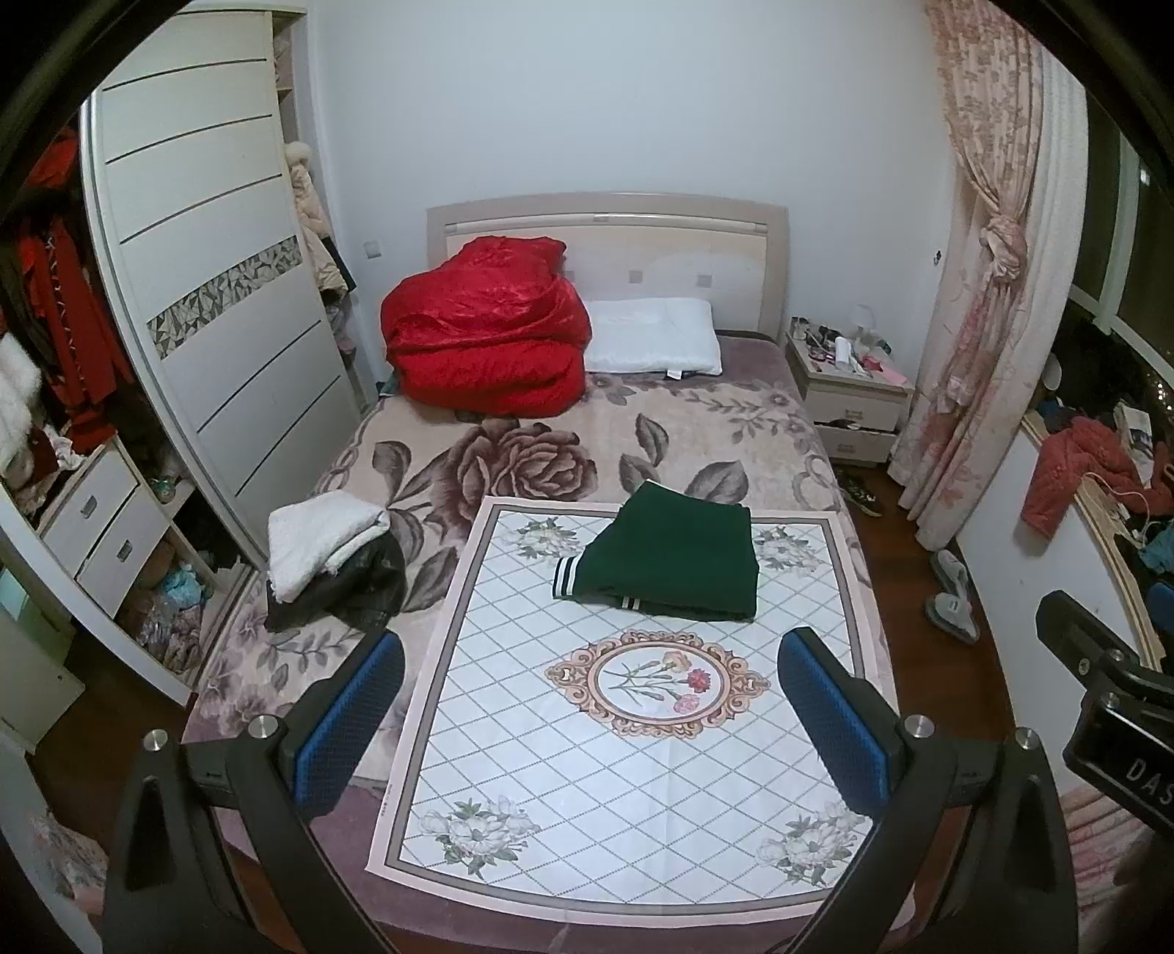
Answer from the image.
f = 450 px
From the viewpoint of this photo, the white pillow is 138.8 centimeters away.
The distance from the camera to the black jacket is 77.1 centimeters.
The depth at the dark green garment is 79.6 centimeters.
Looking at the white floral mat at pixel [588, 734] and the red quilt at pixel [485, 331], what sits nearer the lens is the white floral mat.
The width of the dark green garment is 30.6 centimeters.
